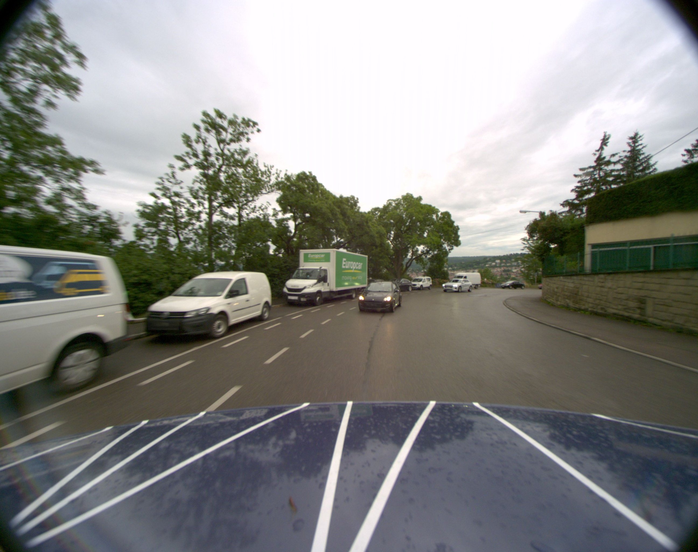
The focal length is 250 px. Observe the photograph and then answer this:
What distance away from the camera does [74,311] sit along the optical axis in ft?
11.2

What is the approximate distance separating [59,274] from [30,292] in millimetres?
434

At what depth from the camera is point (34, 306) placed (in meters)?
3.00

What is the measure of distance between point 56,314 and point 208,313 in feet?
9.63

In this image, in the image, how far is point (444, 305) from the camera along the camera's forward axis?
1791 centimetres

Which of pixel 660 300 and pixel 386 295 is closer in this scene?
pixel 660 300

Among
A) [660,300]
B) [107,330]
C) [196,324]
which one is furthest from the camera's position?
[660,300]

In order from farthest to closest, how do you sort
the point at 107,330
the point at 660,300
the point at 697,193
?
the point at 697,193
the point at 660,300
the point at 107,330

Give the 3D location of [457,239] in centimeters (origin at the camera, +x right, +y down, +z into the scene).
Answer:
(1673, -613, 3810)

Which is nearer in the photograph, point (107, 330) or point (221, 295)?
point (107, 330)

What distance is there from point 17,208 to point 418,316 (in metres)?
13.8

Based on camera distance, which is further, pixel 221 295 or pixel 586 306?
pixel 586 306

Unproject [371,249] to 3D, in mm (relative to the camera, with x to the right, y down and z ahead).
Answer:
(2224, -2997, 25348)

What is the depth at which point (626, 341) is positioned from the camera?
720cm

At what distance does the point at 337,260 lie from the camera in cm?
1514

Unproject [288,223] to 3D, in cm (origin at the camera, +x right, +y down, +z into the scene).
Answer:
(-547, -489, 2157)

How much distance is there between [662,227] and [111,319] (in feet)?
59.3

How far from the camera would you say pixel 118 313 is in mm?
4125

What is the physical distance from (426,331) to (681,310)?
22.3 ft

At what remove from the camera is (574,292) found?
1202 centimetres

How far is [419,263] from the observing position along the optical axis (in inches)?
1787

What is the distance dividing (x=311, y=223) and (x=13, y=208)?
1301 centimetres

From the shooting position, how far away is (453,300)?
21.9 m
